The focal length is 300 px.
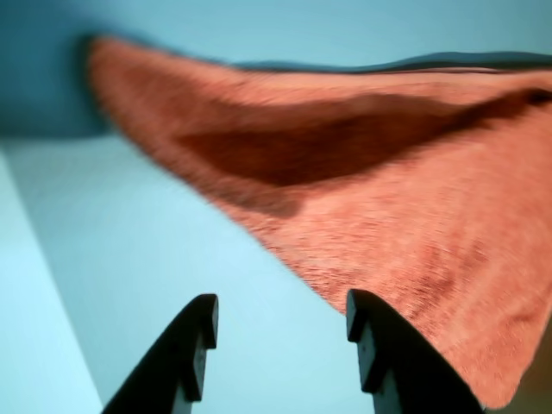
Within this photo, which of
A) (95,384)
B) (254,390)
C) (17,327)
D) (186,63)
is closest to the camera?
(186,63)

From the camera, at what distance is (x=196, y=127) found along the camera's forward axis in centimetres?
11.9

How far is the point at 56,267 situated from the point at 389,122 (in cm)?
15.9

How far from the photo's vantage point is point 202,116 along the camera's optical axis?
4.65 inches

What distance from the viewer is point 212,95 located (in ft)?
0.379

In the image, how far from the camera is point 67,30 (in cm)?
9.6

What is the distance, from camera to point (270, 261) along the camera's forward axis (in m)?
0.160

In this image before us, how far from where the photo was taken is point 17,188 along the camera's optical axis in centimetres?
11.0

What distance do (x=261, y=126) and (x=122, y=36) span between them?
0.191 ft

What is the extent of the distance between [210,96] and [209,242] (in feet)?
0.212

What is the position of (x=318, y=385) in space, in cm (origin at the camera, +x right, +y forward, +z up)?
(5.0, 22.3, -11.8)

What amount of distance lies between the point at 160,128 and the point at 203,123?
17mm

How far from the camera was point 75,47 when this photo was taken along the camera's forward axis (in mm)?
99

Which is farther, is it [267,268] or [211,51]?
[267,268]

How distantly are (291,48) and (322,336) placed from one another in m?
0.168

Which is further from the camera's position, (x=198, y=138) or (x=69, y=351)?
(x=69, y=351)

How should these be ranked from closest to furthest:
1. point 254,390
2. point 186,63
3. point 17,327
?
point 186,63, point 17,327, point 254,390

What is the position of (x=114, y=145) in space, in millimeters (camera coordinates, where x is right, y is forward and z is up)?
(-52, 114, 31)

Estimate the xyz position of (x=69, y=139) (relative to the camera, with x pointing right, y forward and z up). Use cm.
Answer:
(-6.6, 10.9, 3.2)

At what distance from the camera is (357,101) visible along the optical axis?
13.2 cm

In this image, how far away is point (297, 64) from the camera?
0.123m

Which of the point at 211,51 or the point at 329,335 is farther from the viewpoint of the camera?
the point at 329,335

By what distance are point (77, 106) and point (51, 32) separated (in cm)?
2.3
